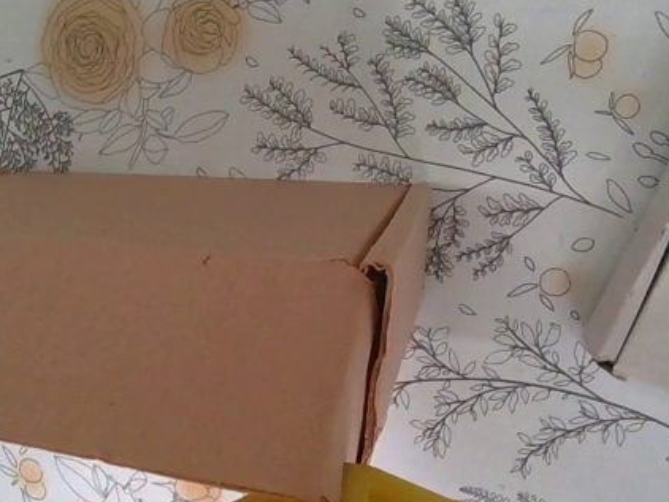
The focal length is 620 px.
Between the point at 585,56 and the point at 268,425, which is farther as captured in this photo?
the point at 585,56

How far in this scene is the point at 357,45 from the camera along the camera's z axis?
194 millimetres

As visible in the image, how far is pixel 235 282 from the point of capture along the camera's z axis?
0.096 meters

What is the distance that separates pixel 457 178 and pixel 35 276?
0.422 ft

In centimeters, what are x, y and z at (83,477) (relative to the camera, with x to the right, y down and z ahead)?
(-9.8, 8.8, 23.7)

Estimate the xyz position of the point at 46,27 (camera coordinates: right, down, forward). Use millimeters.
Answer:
(-101, -79, 217)

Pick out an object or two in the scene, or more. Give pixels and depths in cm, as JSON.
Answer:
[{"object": "box", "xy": [89, 314], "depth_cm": 9.4}]

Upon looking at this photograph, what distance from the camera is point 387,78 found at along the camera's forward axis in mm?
193

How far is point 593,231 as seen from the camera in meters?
0.185

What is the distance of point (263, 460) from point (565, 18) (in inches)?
6.25

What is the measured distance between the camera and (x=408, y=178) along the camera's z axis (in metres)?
0.196

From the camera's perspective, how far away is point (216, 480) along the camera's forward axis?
75 millimetres

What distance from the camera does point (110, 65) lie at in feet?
0.701

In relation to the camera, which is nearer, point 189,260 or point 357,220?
point 189,260

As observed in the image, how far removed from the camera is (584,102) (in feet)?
0.595

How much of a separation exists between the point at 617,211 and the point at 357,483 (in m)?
0.136

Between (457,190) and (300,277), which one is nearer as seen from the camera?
(300,277)

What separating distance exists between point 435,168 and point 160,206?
3.43 inches
